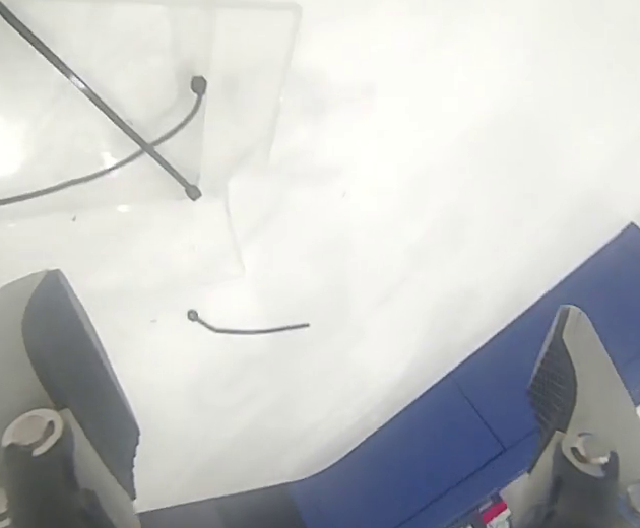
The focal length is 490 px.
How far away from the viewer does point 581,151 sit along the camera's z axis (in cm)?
34.2

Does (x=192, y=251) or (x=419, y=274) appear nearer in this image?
(x=192, y=251)

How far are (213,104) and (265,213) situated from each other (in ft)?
0.209

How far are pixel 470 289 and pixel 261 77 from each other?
314mm

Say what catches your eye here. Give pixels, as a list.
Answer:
- curved zip tie [50,189]

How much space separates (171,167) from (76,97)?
0.136 ft

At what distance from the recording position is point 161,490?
40.0cm

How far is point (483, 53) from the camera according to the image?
222mm

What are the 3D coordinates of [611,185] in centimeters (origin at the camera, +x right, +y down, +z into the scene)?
(24.9, -6.8, 41.1)

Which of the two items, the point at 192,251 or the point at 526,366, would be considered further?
the point at 526,366

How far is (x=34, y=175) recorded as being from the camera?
0.509ft

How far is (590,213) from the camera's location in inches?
17.21

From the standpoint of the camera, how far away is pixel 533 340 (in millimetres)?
612

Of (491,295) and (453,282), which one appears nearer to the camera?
(453,282)

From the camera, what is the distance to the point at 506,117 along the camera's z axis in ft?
0.871

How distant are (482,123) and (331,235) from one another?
99mm

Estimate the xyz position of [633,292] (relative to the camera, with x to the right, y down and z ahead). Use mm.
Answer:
(383, 35, 579)

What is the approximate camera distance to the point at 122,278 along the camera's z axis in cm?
20.8
